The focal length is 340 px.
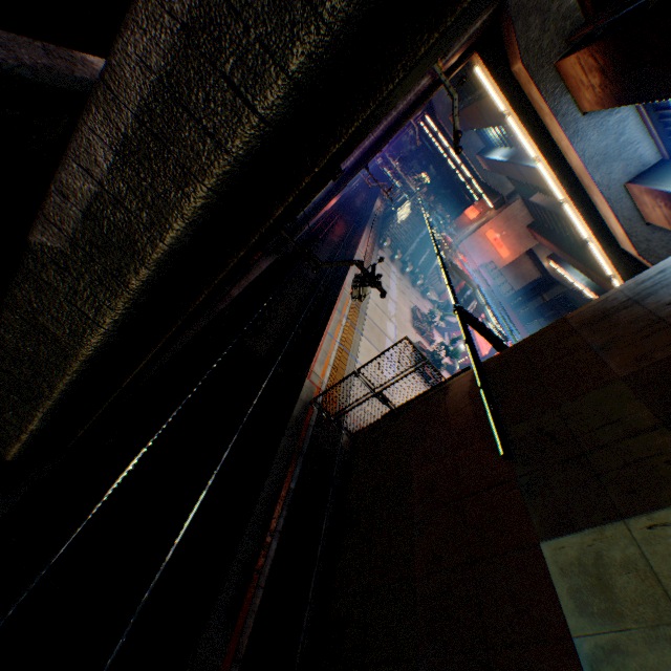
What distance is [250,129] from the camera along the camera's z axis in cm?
284

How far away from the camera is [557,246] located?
3472 cm

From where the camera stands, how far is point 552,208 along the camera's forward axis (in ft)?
111

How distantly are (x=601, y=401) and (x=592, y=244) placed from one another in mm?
12508

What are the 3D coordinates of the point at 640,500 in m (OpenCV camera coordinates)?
(5.43, 2.94, 5.98)

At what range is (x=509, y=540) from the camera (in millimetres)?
7066

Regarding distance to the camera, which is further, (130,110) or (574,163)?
(574,163)

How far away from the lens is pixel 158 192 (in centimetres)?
323

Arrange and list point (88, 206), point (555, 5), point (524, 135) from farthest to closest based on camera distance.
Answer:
point (524, 135), point (555, 5), point (88, 206)

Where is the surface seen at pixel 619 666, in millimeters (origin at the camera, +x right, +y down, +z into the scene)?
(4075, 4753, 4820)

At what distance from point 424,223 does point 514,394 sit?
4195 cm

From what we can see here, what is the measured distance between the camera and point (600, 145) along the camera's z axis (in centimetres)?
1299

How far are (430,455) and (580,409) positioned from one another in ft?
14.0

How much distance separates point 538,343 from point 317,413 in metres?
8.31

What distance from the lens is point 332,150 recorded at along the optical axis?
3510 millimetres

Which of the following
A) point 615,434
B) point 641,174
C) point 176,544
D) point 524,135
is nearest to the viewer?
point 615,434

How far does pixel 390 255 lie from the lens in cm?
4116

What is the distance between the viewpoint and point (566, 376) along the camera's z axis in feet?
29.2

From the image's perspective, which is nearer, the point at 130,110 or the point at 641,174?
the point at 130,110

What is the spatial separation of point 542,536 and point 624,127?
48.7 ft

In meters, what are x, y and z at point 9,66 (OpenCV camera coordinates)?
(-2.95, -2.43, 3.04)

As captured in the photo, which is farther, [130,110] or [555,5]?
[555,5]

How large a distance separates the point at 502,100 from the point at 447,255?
3366 centimetres
